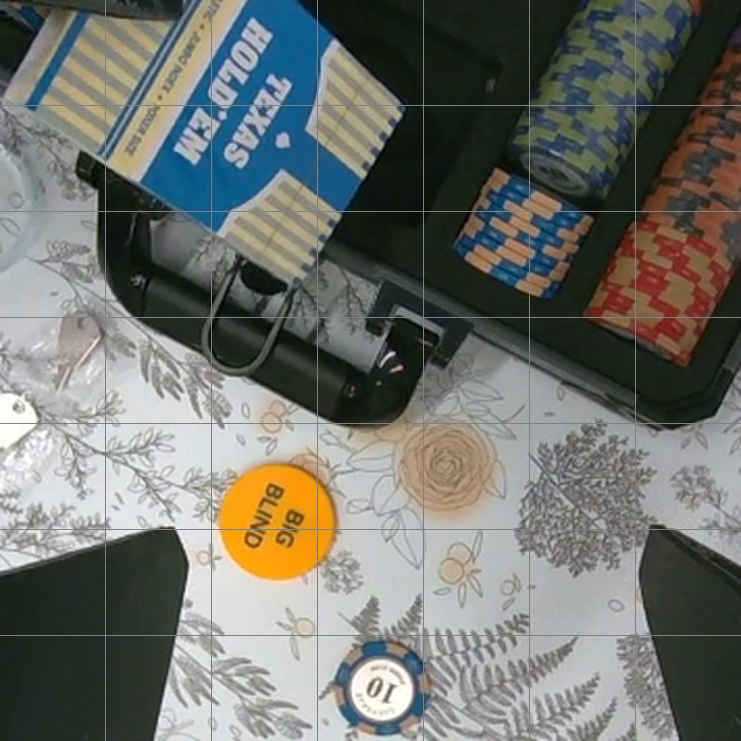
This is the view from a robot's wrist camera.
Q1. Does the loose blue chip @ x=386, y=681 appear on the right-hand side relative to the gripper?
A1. Nope.

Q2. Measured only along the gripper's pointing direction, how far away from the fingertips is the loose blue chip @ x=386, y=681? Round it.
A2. Approx. 6 centimetres.

